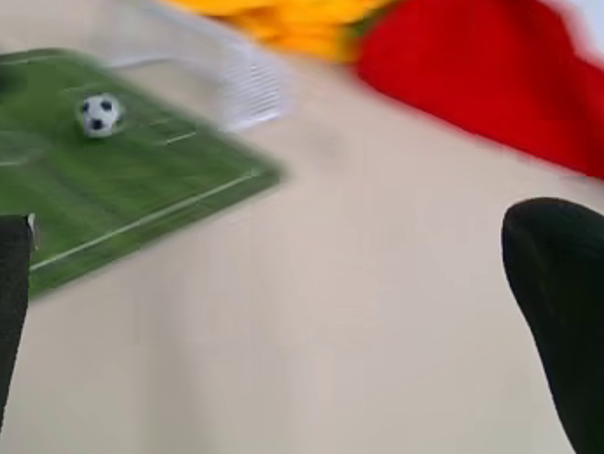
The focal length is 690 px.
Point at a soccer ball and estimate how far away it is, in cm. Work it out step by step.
Position in the image: (102, 112)
Edge pixels: (79, 116), (123, 116)
Size in pixels = 123 - 79 = 44 px
Physical size ≈ 2.4 cm
Depth = focal length * physical size / size in pixels = 690 * 2.4 / 44 = 37.6 cm
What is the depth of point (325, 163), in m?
0.410
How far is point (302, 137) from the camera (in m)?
0.439
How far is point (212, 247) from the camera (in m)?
0.306
